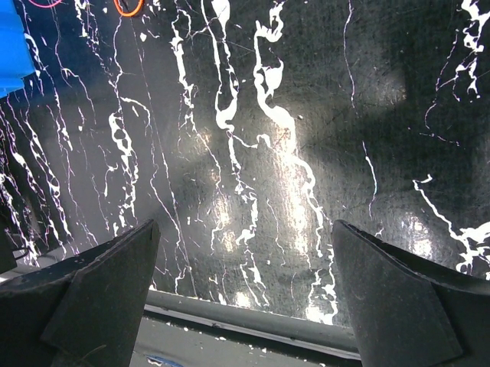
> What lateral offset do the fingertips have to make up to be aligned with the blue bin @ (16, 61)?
Left by 245 millimeters
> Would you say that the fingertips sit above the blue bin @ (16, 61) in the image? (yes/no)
No
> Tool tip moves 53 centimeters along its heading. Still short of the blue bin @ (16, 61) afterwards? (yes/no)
No
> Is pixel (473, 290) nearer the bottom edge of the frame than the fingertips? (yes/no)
Yes
